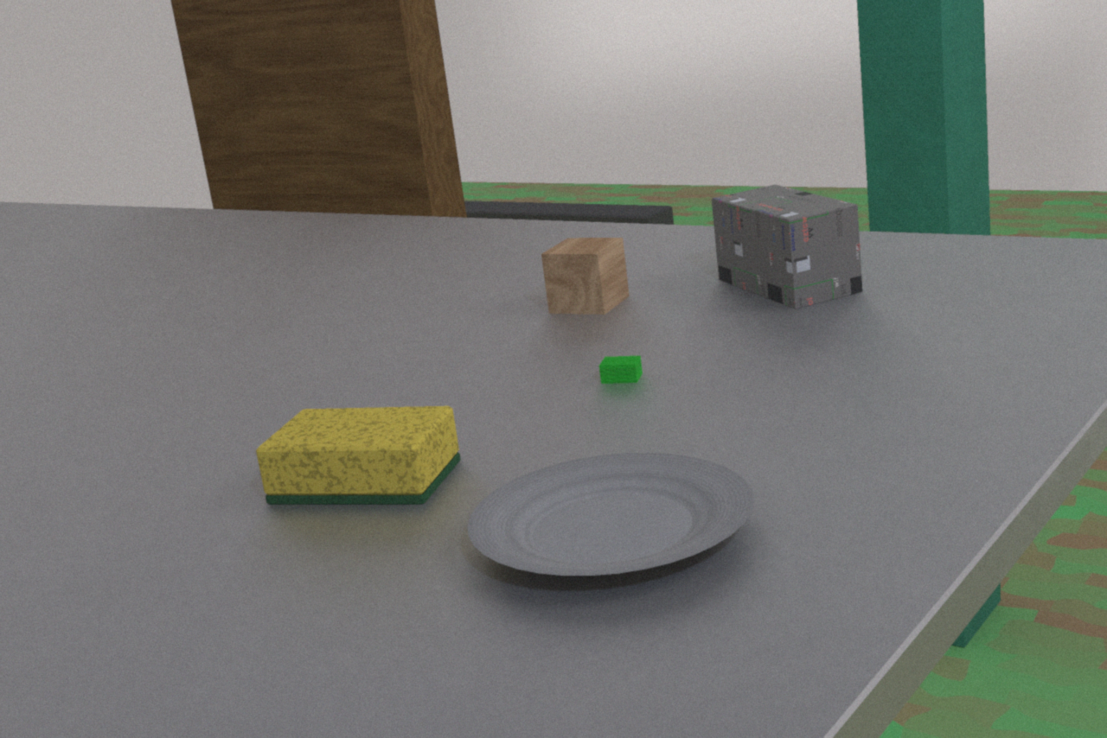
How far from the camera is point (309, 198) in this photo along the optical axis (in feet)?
7.506

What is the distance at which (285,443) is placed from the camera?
0.866 metres

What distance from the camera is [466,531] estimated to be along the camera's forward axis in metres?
0.802

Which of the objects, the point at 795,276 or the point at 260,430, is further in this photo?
the point at 795,276

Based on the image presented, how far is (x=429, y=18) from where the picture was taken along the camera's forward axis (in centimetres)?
209.9

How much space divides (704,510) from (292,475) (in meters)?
0.258

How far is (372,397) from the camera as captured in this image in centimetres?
105.0

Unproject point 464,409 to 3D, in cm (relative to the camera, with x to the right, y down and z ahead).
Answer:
(-6.2, 2.8, 99.9)

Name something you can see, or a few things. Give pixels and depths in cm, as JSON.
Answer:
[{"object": "plate", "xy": [611, 514], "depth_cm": 79.0}, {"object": "cube", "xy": [585, 276], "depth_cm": 117.3}]

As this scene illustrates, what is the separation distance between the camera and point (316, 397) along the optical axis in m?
1.064

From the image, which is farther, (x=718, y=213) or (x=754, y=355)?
(x=718, y=213)

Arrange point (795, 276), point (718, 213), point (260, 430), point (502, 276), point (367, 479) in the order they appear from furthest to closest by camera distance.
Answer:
point (502, 276) → point (718, 213) → point (795, 276) → point (260, 430) → point (367, 479)

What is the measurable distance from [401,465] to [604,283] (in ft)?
1.257

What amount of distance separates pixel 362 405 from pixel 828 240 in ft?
1.275

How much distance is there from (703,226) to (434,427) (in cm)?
63.2

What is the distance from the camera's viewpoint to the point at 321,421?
897mm

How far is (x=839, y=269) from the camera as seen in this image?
113.1 cm

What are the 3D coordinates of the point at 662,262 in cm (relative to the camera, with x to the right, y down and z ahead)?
(10.2, -9.9, 131.5)
